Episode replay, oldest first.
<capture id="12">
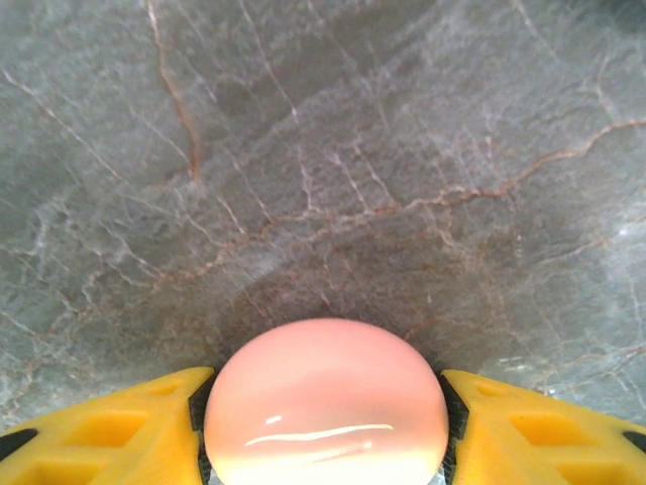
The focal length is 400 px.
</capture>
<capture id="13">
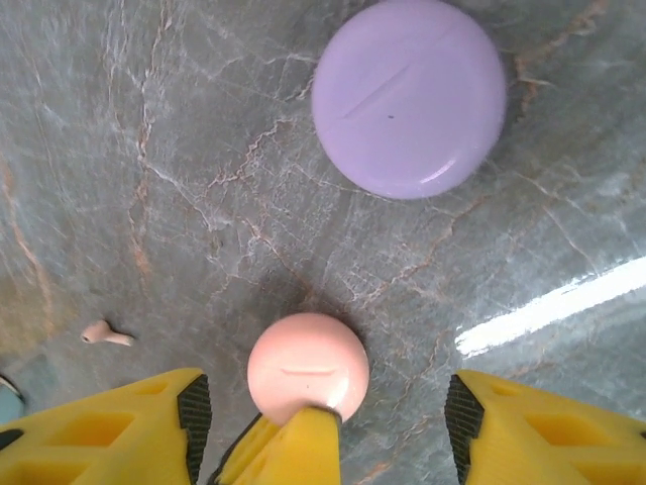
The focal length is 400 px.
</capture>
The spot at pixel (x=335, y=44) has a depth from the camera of 9.6 cm.
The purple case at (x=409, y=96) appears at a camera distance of 9.1 cm.
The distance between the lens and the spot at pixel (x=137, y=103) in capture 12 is 6.3 cm.
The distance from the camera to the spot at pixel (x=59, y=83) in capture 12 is 6.2 cm.
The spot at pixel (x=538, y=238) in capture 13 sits 11.6 cm from the camera.
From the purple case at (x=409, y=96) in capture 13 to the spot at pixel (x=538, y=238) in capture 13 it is 6.0 cm.
